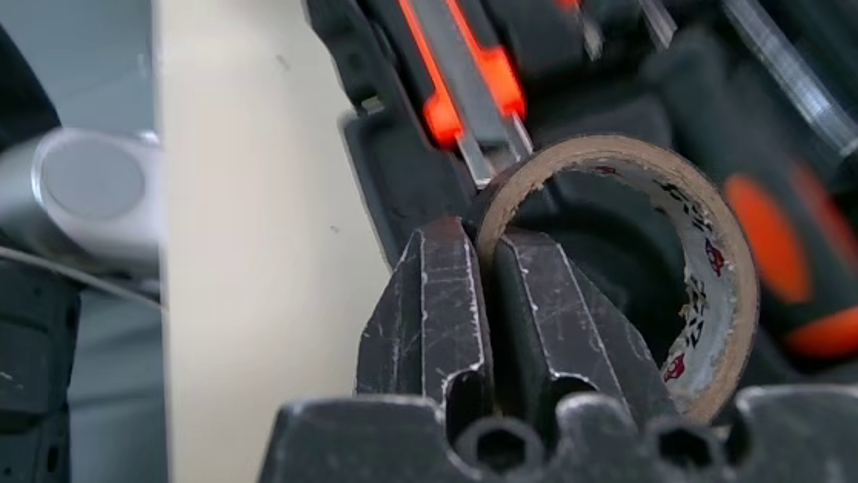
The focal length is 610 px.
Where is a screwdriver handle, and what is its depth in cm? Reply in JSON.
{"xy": [821, 303], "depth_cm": 13.4}
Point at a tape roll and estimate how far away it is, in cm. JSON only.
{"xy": [703, 368], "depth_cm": 10.1}
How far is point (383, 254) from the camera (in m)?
0.171
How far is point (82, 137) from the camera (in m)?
0.401
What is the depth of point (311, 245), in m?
0.190
